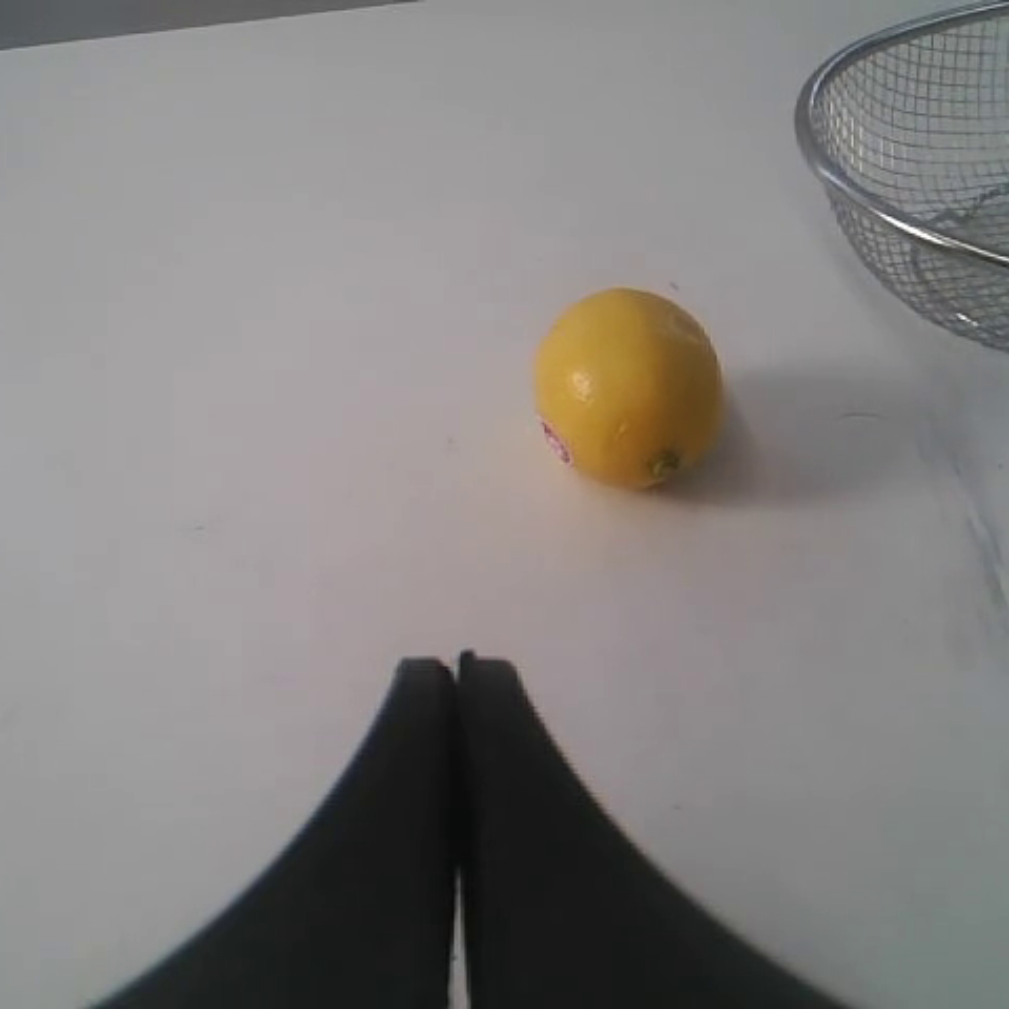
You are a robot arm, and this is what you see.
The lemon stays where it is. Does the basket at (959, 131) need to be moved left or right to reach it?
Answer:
left
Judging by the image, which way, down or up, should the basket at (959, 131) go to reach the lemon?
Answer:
down
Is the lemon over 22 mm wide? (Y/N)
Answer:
Y
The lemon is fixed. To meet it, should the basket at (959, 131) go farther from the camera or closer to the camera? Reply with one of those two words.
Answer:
closer
